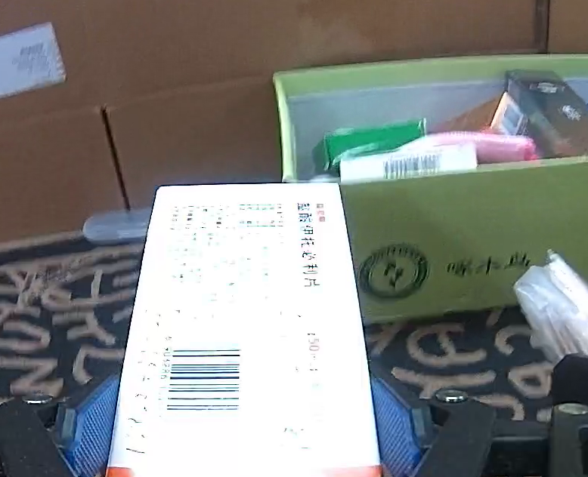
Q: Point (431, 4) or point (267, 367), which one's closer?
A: Point (267, 367).
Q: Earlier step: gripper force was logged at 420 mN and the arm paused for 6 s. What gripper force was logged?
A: 420 mN
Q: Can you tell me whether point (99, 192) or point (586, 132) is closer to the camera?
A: Point (586, 132).
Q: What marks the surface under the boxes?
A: It is dark with lighter, tan character-like squiggles all over it.
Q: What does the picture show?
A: A gripper holds a white medicine box in front of an open green box of small packages, on a dark patterned surface.
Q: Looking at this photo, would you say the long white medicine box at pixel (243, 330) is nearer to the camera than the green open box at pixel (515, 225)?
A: Yes.
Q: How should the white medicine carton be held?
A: Grip it gently by its sides so the thin cardboard isn't crushed.
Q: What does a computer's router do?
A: Directs data between networks
